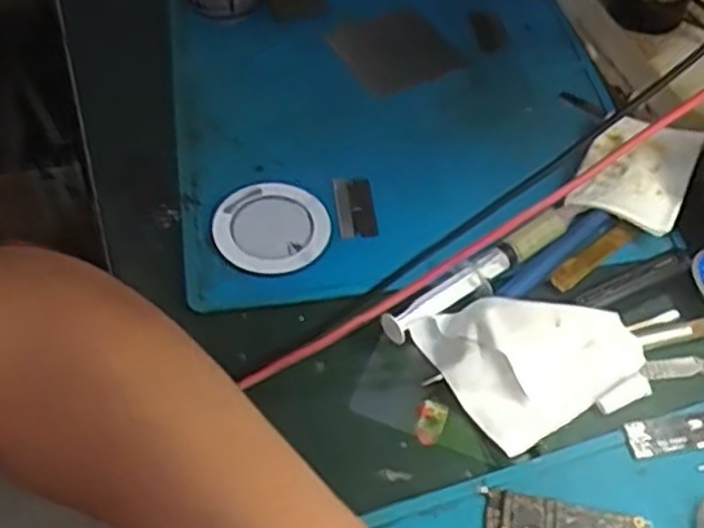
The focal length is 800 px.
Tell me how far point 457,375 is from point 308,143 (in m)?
0.173

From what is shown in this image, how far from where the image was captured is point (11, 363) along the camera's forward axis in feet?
0.908

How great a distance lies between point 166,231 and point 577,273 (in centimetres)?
20.3

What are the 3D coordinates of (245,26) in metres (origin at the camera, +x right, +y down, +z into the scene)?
(-0.066, -0.147, 0.498)

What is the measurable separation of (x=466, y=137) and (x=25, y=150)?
955 mm

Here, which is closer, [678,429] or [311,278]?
[678,429]

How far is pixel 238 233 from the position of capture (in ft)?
1.296

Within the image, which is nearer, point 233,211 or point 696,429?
point 696,429

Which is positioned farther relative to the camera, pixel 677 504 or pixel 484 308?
pixel 484 308

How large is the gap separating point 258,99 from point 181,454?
25.0 cm

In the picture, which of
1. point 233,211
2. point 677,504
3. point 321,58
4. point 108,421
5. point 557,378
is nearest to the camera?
point 108,421

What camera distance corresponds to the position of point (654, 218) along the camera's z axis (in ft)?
1.297

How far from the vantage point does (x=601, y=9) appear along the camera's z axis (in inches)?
19.58

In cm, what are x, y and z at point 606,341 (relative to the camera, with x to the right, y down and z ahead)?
(11.3, 3.4, 35.7)

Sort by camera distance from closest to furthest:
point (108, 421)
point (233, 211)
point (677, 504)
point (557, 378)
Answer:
point (108, 421) < point (677, 504) < point (557, 378) < point (233, 211)

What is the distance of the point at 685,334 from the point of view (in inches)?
14.56

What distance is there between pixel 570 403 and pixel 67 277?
8.47 inches

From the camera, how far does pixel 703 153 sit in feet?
1.331

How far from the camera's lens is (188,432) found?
25.4 centimetres

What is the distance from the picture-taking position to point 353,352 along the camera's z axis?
1.180ft

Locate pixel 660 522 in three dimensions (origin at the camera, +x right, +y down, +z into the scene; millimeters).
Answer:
(121, 101, 314)

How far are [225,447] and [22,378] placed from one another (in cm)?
7.7

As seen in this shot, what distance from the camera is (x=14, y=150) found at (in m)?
1.218
